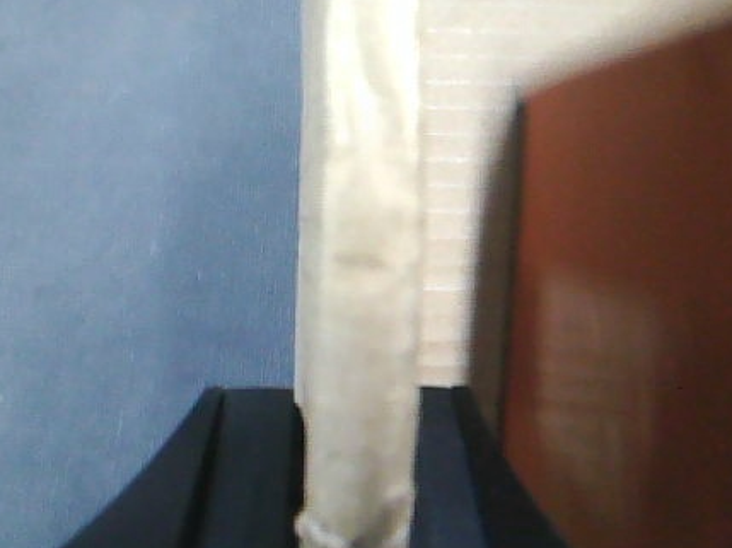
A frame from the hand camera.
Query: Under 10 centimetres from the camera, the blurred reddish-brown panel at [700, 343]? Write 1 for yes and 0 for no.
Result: 0
